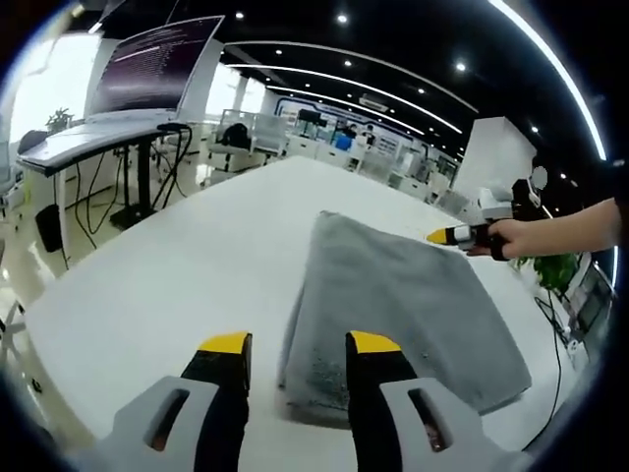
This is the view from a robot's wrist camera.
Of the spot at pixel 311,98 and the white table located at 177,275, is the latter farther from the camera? no
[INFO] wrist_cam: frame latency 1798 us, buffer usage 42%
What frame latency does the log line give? 1798 us
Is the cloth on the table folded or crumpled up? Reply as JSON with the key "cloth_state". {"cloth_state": "folded"}
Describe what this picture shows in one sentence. A gripper's two fingers point toward a grey towel on a white table in a large, bright office-like room, while a person's arm reaches in from the right holding a yellow-tipped device.
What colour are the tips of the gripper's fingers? Yellow
